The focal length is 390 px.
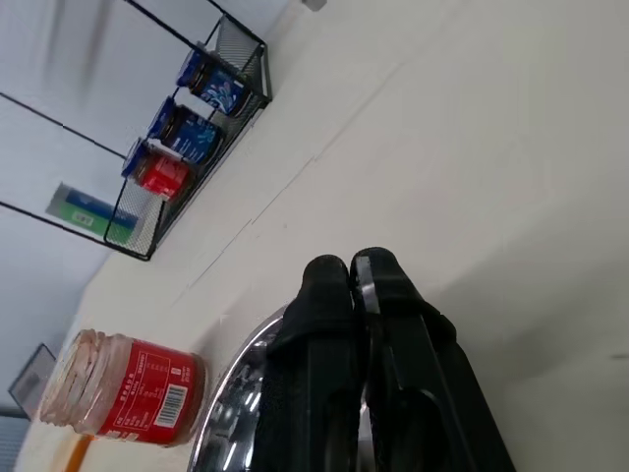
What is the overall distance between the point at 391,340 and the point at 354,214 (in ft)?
0.509

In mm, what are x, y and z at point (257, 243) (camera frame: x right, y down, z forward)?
(-41, 5, 296)

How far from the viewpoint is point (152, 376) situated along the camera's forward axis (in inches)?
9.24

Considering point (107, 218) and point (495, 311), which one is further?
point (107, 218)

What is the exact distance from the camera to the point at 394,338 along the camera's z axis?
0.206 feet

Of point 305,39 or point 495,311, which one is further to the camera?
point 305,39

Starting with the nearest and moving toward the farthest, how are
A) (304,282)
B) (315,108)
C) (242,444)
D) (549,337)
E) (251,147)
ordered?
(304,282) < (549,337) < (242,444) < (315,108) < (251,147)

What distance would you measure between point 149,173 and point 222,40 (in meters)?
0.188

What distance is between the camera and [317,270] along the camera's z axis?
0.086m

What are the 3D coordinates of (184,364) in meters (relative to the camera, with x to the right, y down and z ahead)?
(-0.084, 0.084, 0.253)

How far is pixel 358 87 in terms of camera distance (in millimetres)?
279

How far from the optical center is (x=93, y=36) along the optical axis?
55.5cm

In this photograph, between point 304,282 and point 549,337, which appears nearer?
point 304,282

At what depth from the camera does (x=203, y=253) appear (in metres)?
0.382

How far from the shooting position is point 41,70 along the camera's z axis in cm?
58.1

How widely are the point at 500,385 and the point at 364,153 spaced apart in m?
0.155

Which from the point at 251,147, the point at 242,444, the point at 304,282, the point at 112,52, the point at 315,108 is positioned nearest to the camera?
the point at 304,282

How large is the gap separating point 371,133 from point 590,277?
156mm

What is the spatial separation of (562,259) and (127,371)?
0.749 feet

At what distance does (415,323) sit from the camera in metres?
0.066

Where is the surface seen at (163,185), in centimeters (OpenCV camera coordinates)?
(-19.4, -6.7, 50.5)

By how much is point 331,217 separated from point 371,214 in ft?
0.114

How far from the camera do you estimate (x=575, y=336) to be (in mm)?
106
